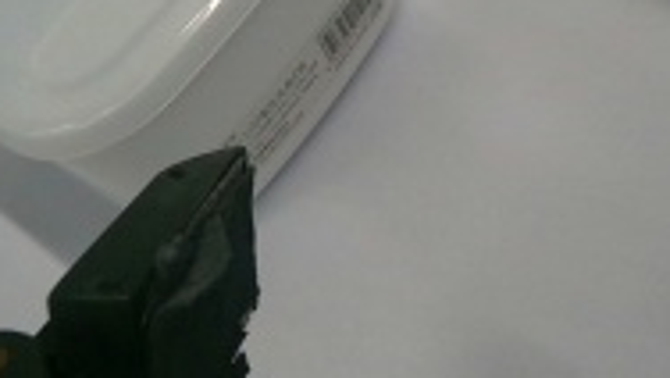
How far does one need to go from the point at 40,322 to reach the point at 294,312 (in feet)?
0.251

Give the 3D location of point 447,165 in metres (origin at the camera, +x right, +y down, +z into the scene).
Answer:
(0.030, -0.006, 0.206)

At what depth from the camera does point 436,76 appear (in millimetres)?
219

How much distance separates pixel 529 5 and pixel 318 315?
0.106 meters

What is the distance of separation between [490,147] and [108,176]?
0.310 feet

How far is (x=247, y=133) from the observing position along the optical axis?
19.6 centimetres

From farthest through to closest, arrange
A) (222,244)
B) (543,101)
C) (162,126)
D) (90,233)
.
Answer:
(90,233), (543,101), (162,126), (222,244)

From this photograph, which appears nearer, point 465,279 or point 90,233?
point 465,279

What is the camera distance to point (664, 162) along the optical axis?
18.4 cm

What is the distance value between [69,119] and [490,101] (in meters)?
0.106

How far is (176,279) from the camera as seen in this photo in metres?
0.078

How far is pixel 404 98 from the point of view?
0.722 ft

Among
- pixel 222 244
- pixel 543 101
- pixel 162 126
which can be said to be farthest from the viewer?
pixel 543 101

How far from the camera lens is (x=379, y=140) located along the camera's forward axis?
0.217 metres

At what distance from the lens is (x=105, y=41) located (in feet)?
0.576

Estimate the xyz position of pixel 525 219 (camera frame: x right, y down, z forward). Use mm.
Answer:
(48, 8, 191)

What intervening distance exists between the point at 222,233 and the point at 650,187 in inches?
5.10

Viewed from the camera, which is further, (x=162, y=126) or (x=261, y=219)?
(x=261, y=219)

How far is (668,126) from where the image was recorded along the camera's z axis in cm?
18.7

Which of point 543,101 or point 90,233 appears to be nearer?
point 543,101

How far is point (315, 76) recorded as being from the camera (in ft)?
0.674

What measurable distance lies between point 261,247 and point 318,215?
18 millimetres

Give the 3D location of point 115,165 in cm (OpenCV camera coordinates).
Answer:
(-4.8, -0.5, 17.9)
